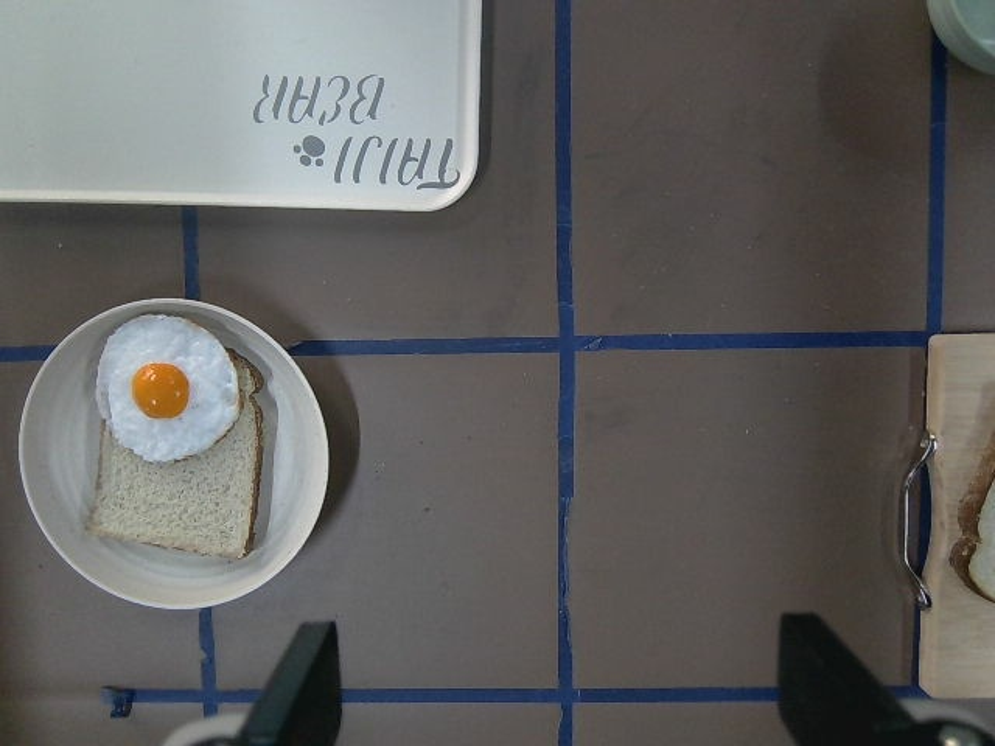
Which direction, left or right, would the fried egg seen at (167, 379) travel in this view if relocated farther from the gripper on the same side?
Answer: left
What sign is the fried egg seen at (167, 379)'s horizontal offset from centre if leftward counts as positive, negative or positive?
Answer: positive
